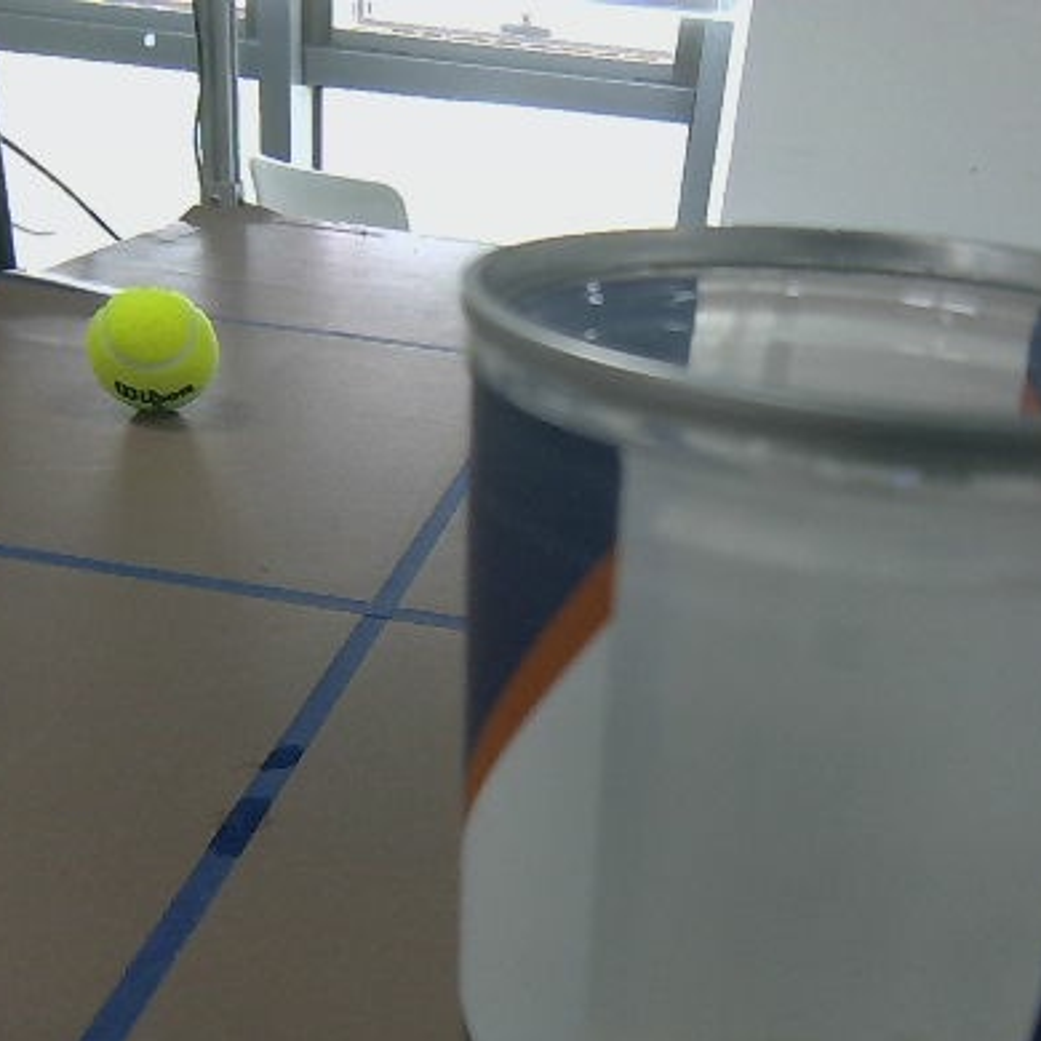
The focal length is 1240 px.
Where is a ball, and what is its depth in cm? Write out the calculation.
Position in the image: (150, 340)
Edge pixels: (86, 349), (217, 349)
Span in the image = 217 − 86 = 131 px
Physical span ≈ 6.8 cm
Distance from the camera = focal length × physical span ÷ span in the image = 1240 × 6.8 ÷ 131 = 64.4 cm
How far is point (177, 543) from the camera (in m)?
0.547
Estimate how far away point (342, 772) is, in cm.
40.8
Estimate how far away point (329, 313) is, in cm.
91.0
